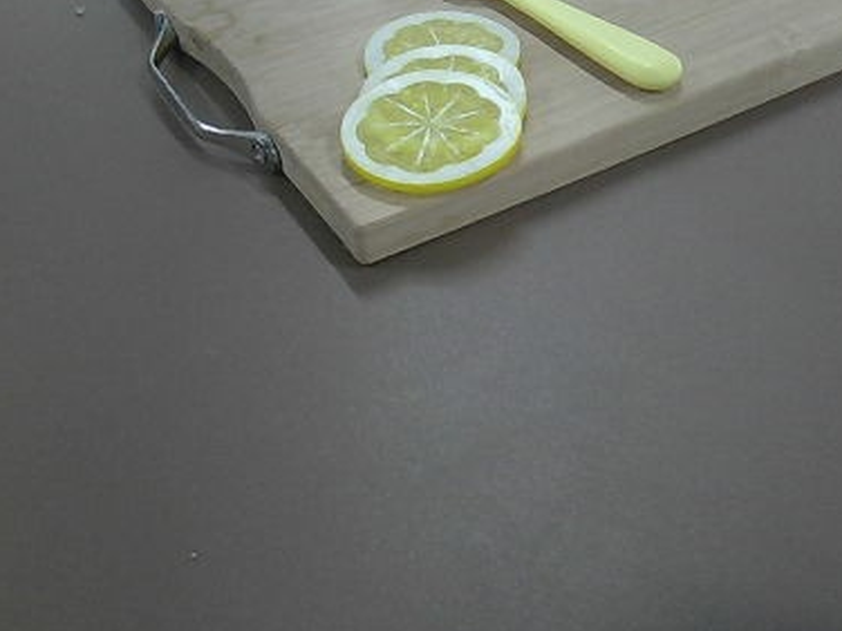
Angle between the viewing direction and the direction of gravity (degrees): 46°
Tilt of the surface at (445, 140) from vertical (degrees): 84°
